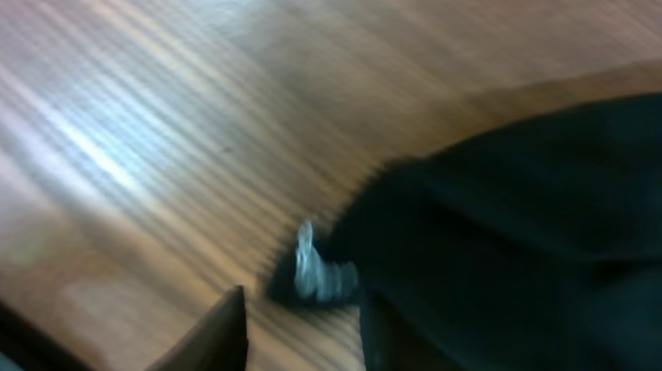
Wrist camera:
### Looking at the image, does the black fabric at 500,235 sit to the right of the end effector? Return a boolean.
true

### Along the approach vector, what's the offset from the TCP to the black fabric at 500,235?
~2.4 in

